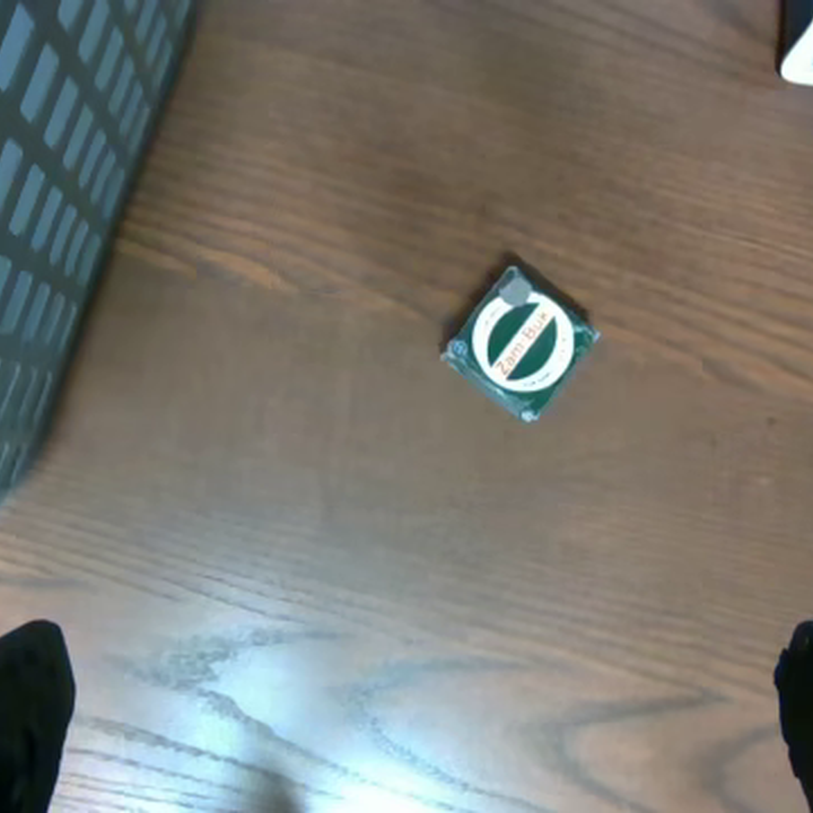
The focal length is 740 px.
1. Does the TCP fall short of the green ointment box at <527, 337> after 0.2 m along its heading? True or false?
True.
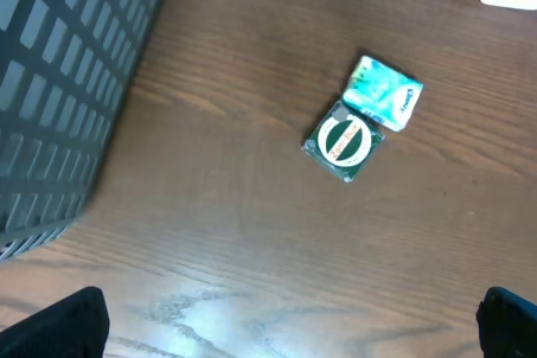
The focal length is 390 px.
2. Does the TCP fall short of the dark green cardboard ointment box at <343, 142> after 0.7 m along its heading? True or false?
False.
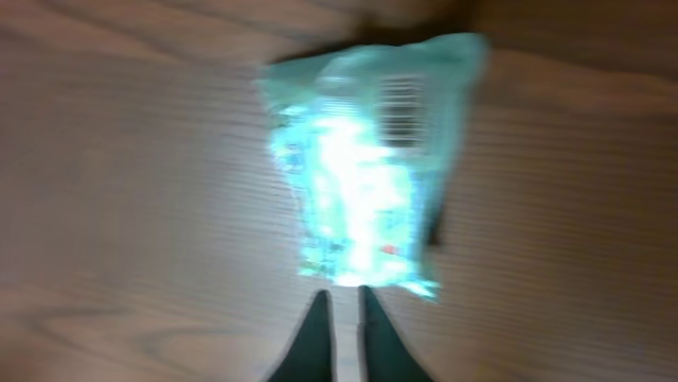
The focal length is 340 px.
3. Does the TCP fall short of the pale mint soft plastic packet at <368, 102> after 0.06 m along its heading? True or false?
False.
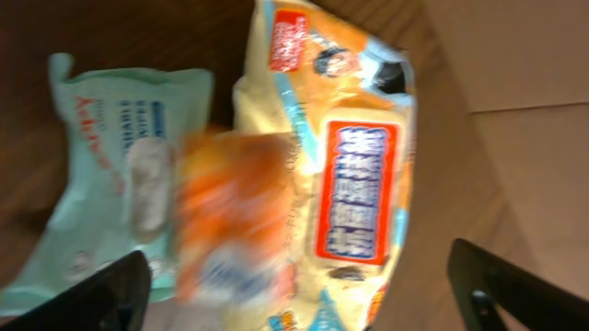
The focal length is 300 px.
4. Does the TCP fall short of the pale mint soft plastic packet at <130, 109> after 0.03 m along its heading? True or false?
True.
